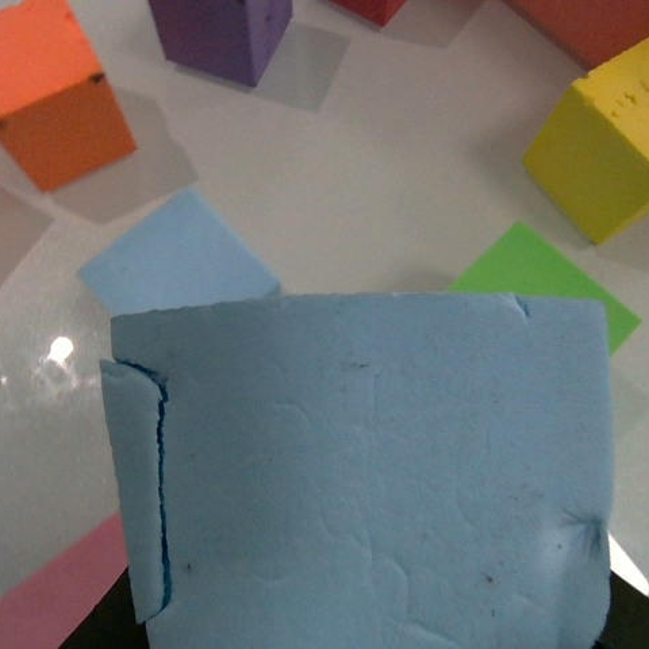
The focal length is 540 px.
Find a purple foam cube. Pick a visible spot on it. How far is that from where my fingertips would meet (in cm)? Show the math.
Where the fingertips would meet: at (321, 446), depth ≈ 10.2 cm
Purple foam cube: at (227, 39), depth ≈ 28.2 cm
Ahead = object depth - fingertip depth = 28.2 - 10.2 = 18.0 cm
Right of the fingertips ≈ -3.3 cm
Down from the fingertips ≈ -17.5 cm
Total distance = sqrt(ahead^2 + right^2 + down^2) = sqrt(18.0^2 + (-3.3)^2 + (-17.5)^2) = 25.3 cm
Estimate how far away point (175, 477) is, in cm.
6.1
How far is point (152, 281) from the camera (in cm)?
21.1
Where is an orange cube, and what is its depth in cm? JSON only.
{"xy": [33, 70], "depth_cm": 24.2}
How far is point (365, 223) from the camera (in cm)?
28.4
